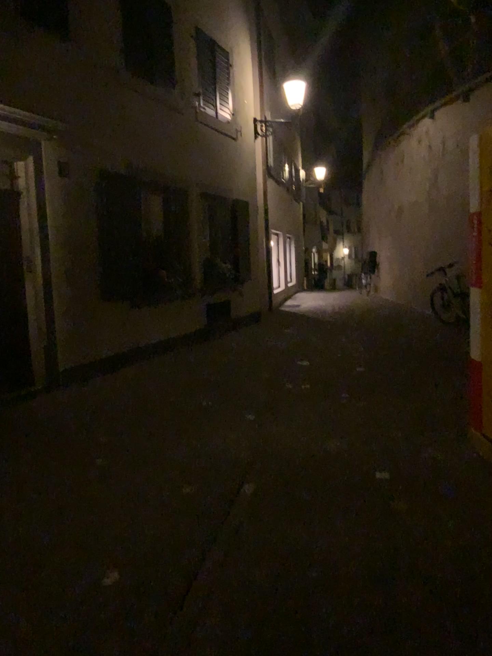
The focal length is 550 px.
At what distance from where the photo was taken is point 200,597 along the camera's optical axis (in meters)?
2.42

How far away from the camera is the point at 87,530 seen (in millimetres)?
2971

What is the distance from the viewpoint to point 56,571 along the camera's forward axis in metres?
2.60

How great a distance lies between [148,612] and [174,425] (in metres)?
2.44

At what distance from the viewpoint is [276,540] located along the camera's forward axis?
287cm

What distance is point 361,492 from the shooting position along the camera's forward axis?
3385mm

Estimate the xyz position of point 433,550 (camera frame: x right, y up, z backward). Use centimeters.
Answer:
(92, -113, -267)

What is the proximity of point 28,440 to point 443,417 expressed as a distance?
338cm

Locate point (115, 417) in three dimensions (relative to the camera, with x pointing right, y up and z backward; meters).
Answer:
(-1.16, -0.87, -4.89)

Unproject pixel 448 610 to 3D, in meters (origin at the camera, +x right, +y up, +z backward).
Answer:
(0.82, -1.17, -2.21)

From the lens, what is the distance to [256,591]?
96.0 inches

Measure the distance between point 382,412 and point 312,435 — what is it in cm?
73

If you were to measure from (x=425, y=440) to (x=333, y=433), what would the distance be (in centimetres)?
72

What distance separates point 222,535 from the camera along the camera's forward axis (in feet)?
9.66

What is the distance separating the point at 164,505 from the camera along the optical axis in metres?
3.29

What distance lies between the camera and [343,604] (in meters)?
2.29
